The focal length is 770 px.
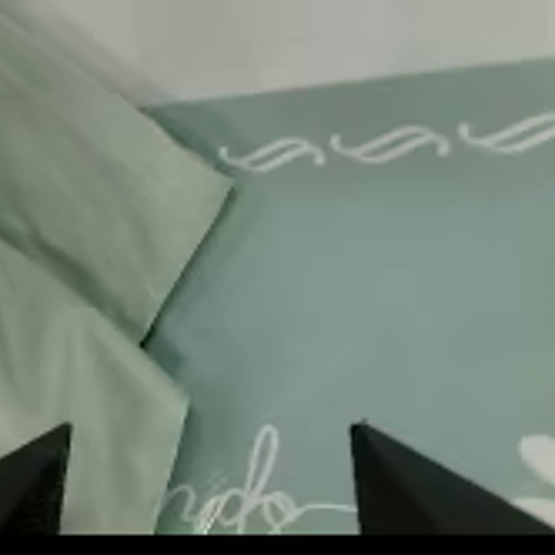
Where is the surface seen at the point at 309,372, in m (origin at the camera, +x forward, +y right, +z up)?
(0.245, 0.010, -0.030)

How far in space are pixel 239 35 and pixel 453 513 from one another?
0.150 metres

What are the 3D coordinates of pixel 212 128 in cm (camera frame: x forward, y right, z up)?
(23.8, -2.0, 4.6)

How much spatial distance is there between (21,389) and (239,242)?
0.113 metres

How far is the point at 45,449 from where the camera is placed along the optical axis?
16.9cm

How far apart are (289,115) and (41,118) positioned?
92mm

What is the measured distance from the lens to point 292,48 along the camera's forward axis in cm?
22.3

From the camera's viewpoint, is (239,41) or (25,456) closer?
(25,456)

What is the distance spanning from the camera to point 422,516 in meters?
0.152

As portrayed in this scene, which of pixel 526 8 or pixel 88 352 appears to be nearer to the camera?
pixel 526 8

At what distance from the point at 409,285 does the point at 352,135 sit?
0.151 ft

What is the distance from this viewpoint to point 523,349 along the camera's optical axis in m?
0.217

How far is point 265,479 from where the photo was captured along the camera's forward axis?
26.1cm

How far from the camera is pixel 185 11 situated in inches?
9.16

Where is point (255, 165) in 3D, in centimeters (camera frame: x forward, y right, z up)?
(23.6, -0.7, 3.4)

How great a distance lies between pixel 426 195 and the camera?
0.218 metres

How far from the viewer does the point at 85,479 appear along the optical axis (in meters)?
0.296

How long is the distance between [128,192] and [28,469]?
121mm

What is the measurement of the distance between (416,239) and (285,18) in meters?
0.073

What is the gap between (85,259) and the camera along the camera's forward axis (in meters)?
0.269
